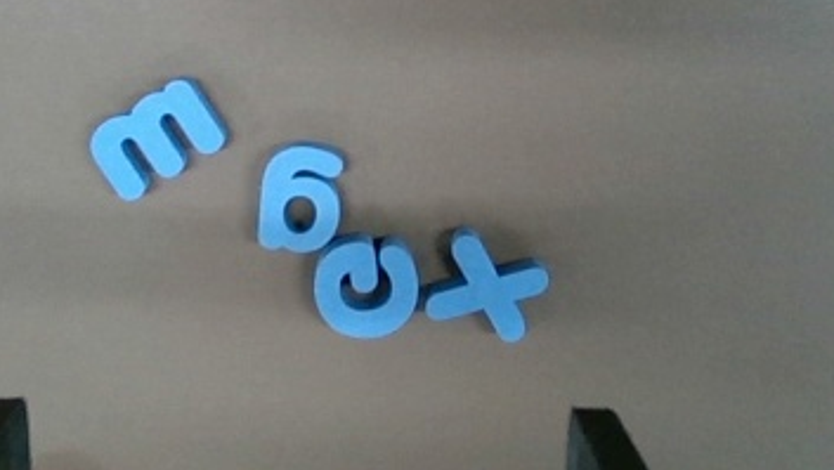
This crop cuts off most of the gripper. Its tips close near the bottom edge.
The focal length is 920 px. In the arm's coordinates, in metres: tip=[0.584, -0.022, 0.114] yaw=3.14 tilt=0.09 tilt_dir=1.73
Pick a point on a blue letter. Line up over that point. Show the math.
Blue letter: pixel (138, 140)
Going straight down, the gripper lands at: (317, 245)
Error right in the picture ≈ -0.051 m
Error up in the picture ≈ 0.035 m
Picture right, in the arm's axes = (cos(yaw), sin(yaw)) = (cos(3.14), sin(3.14)) = (-1.000, 0.002)
Picture up, in the arm's axes = (-sin(yaw), cos(yaw)) = (-0.002, -1.000)
Move = error right * picture right + error up * picture up = -0.051 * (-1.000, 0.002) + 0.035 * (-0.002, -1.000) = (0.051, -0.035) m
New position = tip + move = (0.584, -0.022) + (0.051, -0.035) = (0.635, -0.057) m
Length of the move = sqrt(0.051^2 + (-0.035)^2) = 0.062 m
Already lined up (within 0.02 m)? 0.062 >= 0.02, so no
